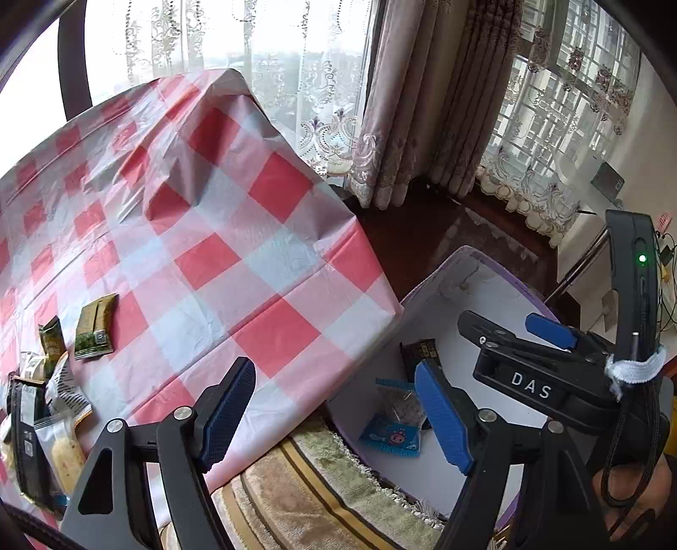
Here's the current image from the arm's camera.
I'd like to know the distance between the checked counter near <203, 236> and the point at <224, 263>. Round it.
about 2in
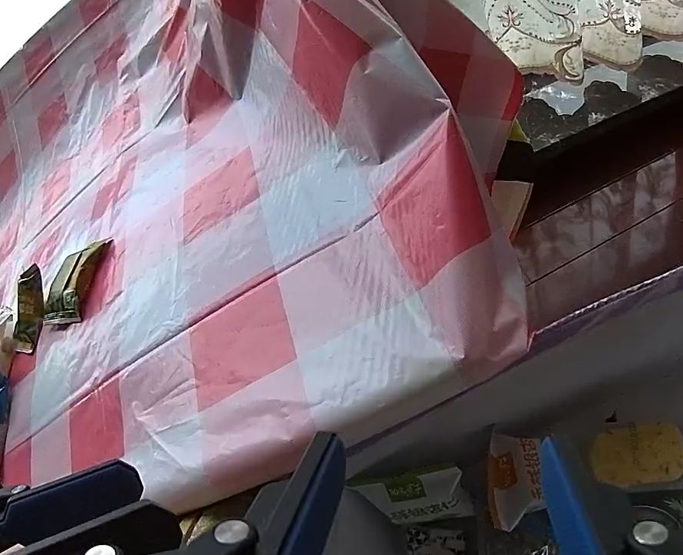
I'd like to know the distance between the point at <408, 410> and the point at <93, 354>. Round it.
about 8in
